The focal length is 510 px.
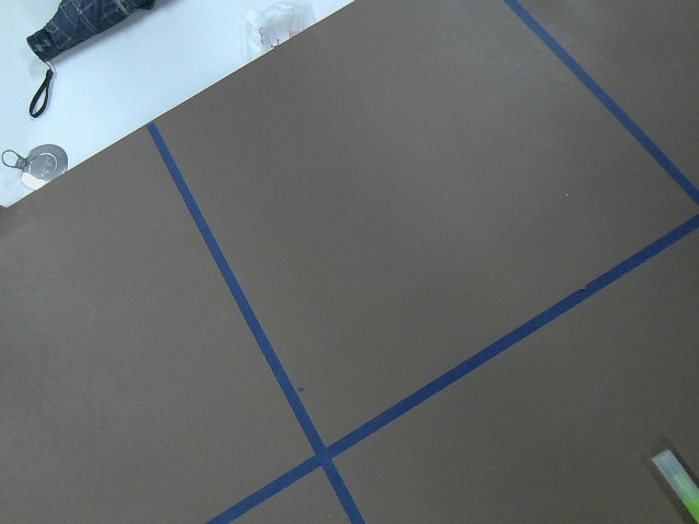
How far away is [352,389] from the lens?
17.76 inches

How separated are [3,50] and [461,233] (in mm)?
757

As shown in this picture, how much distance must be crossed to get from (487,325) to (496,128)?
199mm

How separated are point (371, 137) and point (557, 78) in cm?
19.5

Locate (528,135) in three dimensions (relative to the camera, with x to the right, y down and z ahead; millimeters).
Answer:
(175, -126, 497)

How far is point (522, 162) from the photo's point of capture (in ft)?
1.61

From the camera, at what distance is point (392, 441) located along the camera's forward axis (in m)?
0.43

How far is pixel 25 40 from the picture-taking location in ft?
2.51

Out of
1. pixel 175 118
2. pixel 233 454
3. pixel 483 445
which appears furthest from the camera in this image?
pixel 175 118

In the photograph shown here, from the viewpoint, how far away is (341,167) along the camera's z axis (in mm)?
516

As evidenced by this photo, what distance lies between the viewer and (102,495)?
1.493 feet

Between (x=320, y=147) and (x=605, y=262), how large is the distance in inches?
11.58

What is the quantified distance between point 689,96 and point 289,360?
0.46 m

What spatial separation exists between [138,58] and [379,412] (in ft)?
2.00

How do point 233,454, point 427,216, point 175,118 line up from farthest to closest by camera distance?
point 175,118
point 427,216
point 233,454

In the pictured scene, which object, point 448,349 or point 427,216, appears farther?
point 427,216

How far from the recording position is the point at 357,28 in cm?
56.2

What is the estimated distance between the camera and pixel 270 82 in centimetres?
55.8

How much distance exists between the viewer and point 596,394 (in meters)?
0.42

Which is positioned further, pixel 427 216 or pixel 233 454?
pixel 427 216

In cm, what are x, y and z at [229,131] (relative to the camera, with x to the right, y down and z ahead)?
(-12.9, -14.4, 54.8)

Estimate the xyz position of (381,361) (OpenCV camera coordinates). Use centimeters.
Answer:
(2.9, 8.8, 45.4)

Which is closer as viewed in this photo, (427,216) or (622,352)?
(622,352)
